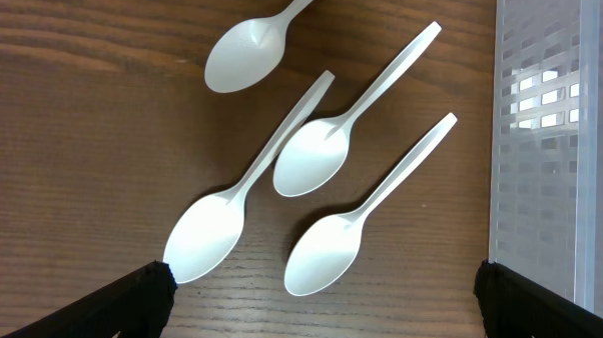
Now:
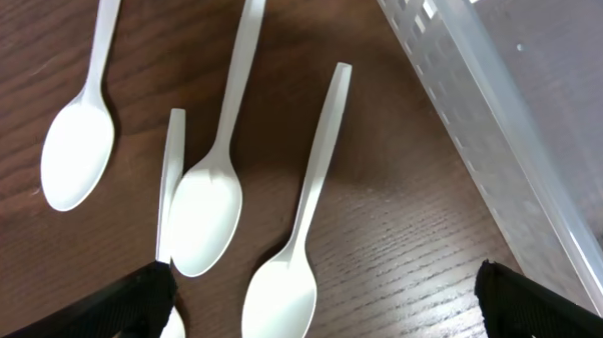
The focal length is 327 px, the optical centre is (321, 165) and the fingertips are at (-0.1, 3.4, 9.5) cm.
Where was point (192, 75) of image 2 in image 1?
[353, 57]
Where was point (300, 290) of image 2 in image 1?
[345, 249]
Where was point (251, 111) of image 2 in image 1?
[379, 108]
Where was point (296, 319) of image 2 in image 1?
[329, 270]
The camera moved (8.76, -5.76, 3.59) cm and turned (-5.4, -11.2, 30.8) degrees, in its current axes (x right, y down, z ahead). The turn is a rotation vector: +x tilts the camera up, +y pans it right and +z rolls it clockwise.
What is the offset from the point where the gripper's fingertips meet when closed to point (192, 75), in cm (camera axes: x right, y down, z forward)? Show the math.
Match in image 1: (353, 57)
Lens distortion: small
With the camera's turn undone = (353, 57) rotated by (5.4, 11.2, -30.8) degrees = (346, 2)
Disparity in x = 346 - 192 = 154 px
Pixels from centre = 346 - 321 = 25 px
Depth = (focal length * move right - pixels from centre * move ahead) / disparity = (327 * 8.76 - 25 * 3.59) / 154 = (2864.52 - 89.75) / 154 = 2774.77 / 154 = 18.0 cm
Right of the camera = (x - centre x) * depth / focal length = (192 - 321) * 18.0 / 327 = -7.1 cm
Down from the camera = (y - centre y) * depth / focal length = (75 - 165) * 18.0 / 327 = -5.0 cm
Offset = (right, down, depth) - fingertips = (-7.1, -5.0, 18.0) - (-0.1, 3.4, 9.5) = (-7.0, -8.4, 8.5) cm
Is that point where the fingertips would close? no
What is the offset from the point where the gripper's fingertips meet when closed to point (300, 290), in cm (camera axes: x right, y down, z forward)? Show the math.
Match in image 1: (345, 249)
Lens distortion: small
With the camera's turn undone = (345, 249) rotated by (5.4, 11.2, -30.8) degrees = (440, 179)
Disparity in x = 440 - 300 = 140 px
Pixels from centre = 440 - 321 = 119 px
Depth = (focal length * move right - pixels from centre * move ahead) / disparity = (327 * 8.76 - 119 * 3.59) / 140 = (2864.52 - 427.21) / 140 = 2437.31 / 140 = 17.4 cm
Right of the camera = (x - centre x) * depth / focal length = (300 - 321) * 17.4 / 327 = -1.1 cm
Down from the camera = (y - centre y) * depth / focal length = (290 - 165) * 17.4 / 327 = 6.7 cm
Offset = (right, down, depth) - fingertips = (-1.1, 6.7, 17.4) - (-0.1, 3.4, 9.5) = (-1.0, 3.3, 7.9) cm
Is that point where the fingertips would close? no
